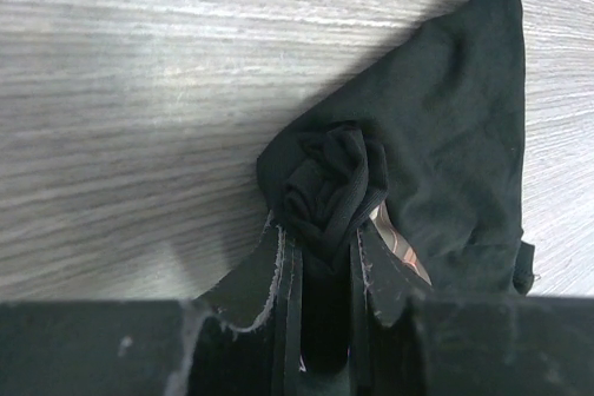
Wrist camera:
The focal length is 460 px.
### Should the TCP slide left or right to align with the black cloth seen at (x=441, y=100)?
With the gripper as reference, the black cloth seen at (x=441, y=100) sits to the right.

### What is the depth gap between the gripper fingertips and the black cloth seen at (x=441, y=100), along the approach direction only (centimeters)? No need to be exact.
To be level with the black cloth seen at (x=441, y=100), the gripper must still advance 7 cm.

